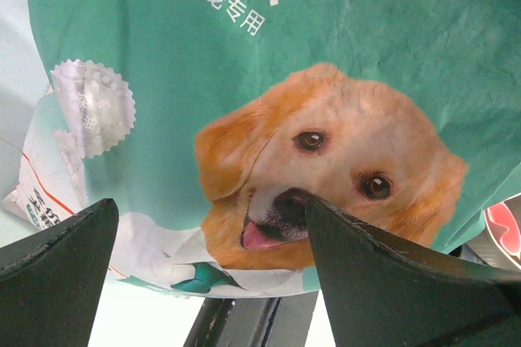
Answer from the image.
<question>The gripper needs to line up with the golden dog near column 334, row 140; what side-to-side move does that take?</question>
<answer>Right 1.9 inches.</answer>
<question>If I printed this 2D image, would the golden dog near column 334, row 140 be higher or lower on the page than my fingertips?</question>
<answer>Higher.</answer>
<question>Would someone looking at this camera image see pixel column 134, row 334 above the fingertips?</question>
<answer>No.</answer>
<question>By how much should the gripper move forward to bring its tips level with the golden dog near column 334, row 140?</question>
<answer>About 0.3 inches.</answer>
